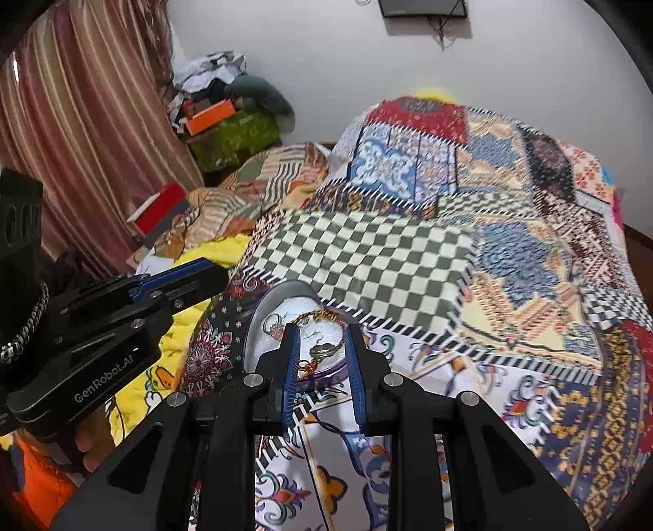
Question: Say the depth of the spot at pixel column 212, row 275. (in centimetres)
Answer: 13.6 centimetres

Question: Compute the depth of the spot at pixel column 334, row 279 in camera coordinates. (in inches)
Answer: 10.0 inches

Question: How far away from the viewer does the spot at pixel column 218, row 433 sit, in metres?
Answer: 0.053 metres

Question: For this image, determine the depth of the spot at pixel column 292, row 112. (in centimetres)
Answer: 137.5 centimetres

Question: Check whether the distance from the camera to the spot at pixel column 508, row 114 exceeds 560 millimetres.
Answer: yes

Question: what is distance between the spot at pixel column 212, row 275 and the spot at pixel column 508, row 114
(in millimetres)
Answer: 1418 millimetres

